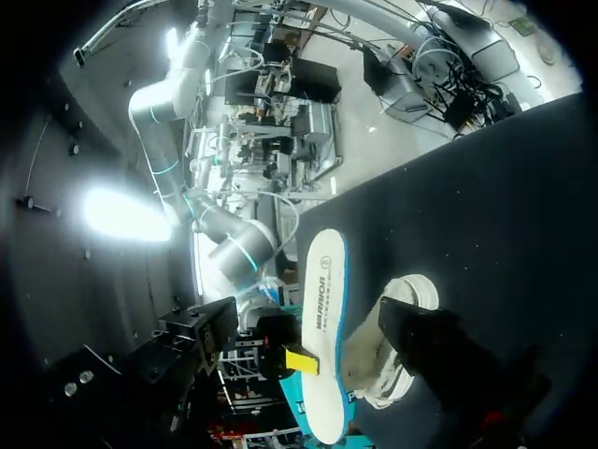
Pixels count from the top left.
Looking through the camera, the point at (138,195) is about 2.10 m away.
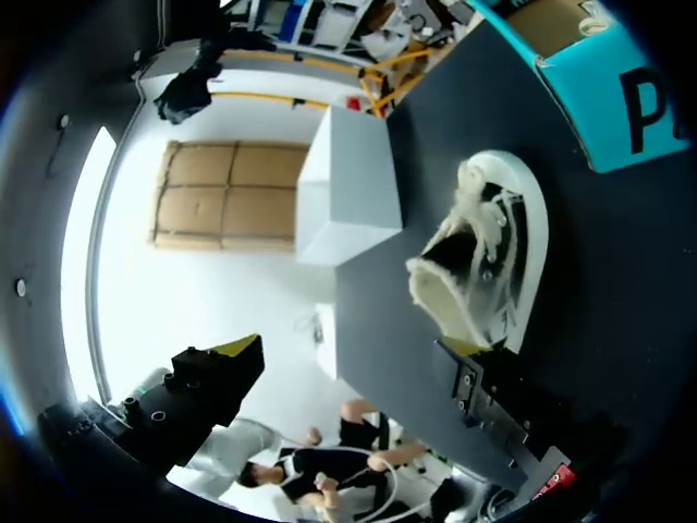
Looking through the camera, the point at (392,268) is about 0.45 m away.
